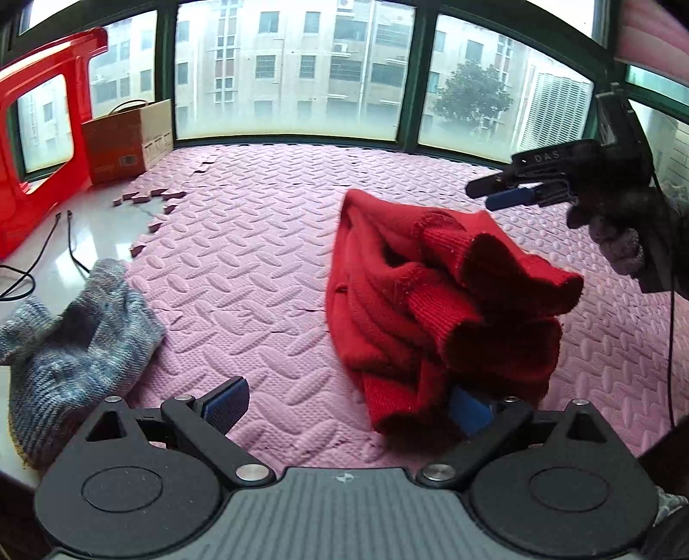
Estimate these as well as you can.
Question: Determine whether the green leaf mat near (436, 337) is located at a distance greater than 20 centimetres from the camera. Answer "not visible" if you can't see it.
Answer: not visible

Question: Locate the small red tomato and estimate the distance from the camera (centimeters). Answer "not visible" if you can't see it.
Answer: not visible

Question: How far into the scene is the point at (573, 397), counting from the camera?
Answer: The z-distance from the camera to the point at (573, 397) is 18.4 centimetres.

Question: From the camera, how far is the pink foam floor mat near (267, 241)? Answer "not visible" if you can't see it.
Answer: The pink foam floor mat near (267, 241) appears at a camera distance of 31.1 centimetres.

